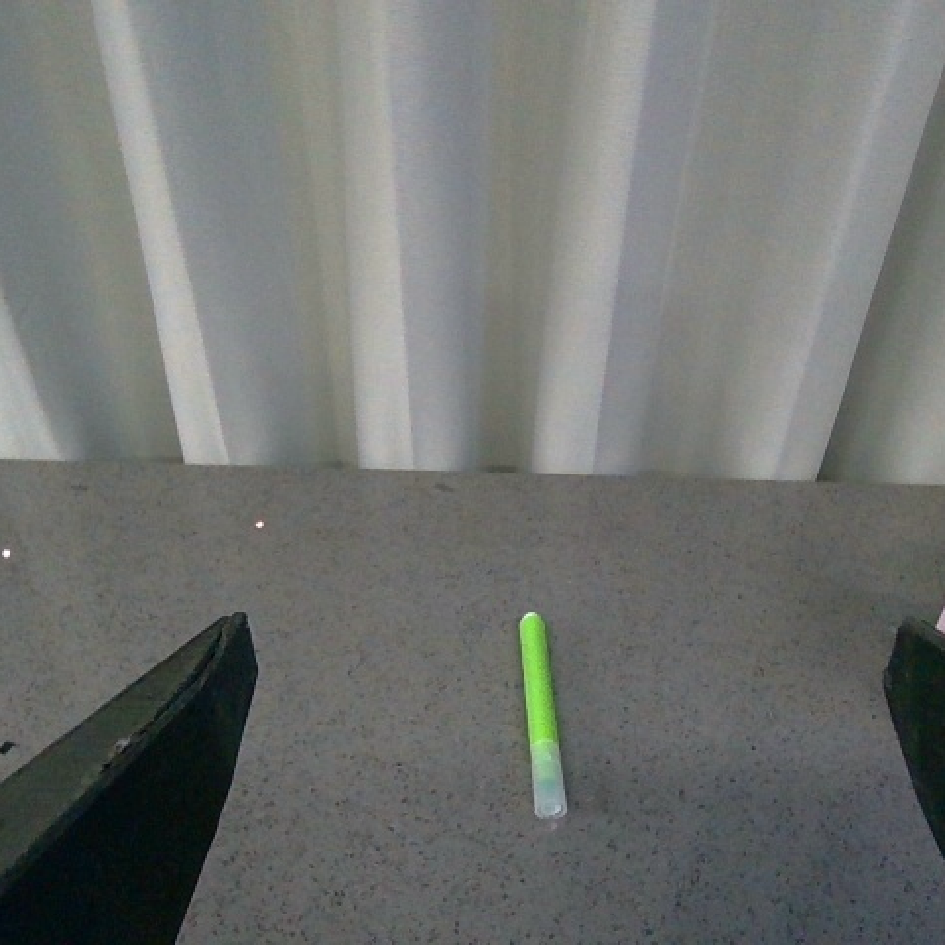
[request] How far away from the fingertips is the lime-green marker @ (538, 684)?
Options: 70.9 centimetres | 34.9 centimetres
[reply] 34.9 centimetres
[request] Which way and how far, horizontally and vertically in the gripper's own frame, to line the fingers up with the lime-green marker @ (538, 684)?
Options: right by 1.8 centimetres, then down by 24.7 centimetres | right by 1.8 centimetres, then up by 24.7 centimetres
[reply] right by 1.8 centimetres, then down by 24.7 centimetres
